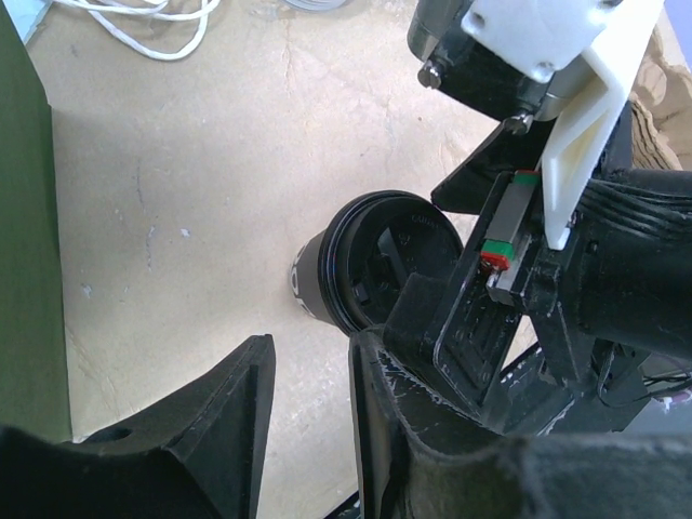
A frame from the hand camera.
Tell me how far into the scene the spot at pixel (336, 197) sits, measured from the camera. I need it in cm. 36.7 centimetres
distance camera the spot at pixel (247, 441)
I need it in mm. 104 millimetres
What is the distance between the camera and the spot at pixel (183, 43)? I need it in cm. 32.8 centimetres
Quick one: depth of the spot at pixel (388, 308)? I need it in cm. 24.4 centimetres
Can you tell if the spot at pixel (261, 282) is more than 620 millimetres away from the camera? nope
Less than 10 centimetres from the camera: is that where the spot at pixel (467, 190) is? nope
